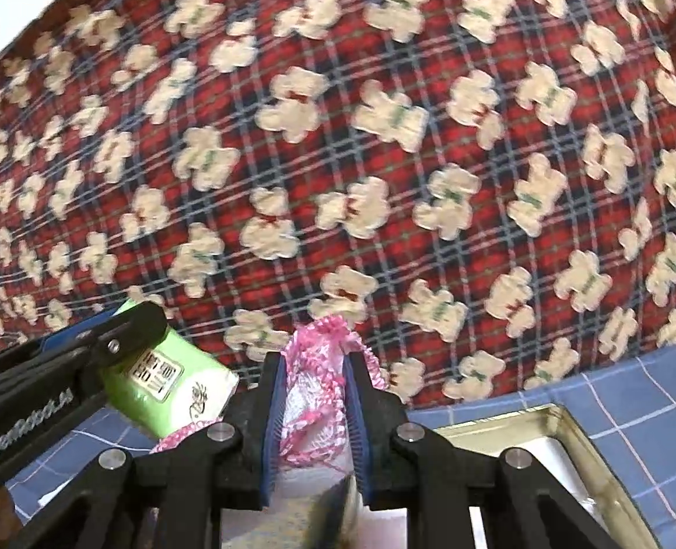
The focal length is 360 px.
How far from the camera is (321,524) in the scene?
0.209m

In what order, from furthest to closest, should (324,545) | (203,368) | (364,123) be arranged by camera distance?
(364,123), (324,545), (203,368)

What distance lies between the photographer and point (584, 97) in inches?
11.44

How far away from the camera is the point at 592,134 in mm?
299

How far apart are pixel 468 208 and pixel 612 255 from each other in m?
0.190

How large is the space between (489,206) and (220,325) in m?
0.326

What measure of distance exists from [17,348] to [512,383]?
18.26 inches

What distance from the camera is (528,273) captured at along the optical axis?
0.353 m

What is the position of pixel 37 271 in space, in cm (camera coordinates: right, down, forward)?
(-47.7, -0.4, 42.4)

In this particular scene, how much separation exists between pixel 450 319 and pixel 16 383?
1.242 ft

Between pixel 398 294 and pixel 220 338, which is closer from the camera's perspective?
pixel 398 294

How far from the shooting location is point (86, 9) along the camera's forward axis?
33.7 cm

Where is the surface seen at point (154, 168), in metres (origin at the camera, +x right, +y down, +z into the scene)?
(-0.207, -0.121, 0.356)

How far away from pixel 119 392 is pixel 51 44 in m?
0.625

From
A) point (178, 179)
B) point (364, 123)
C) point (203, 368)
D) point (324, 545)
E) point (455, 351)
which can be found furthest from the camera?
point (455, 351)

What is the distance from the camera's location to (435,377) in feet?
1.311

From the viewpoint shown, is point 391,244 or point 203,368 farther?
point 391,244

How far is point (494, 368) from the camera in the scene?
0.386 metres

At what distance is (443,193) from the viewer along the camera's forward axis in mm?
339

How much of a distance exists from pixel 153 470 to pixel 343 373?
0.229 feet

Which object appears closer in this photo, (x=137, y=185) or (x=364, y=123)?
(x=364, y=123)

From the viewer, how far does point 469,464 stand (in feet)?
0.231

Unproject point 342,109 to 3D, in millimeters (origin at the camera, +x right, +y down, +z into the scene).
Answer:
(7, -160, 324)
